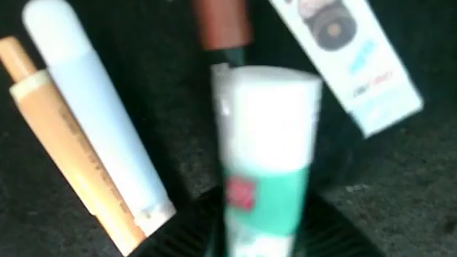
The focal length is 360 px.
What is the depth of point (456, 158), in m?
0.12
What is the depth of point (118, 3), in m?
0.11
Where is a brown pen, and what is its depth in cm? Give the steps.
Pixel: (43, 108)
Endpoints: (50, 155), (84, 134)
Size in the image = √((84 - 50)² + (155 - 134)²) = 40 px
Physical size ≈ 1.4 cm
Distance from the camera = focal length × physical size / size in the image = 360 × 1.4 / 40 = 12.6 cm
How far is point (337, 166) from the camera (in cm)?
12.6
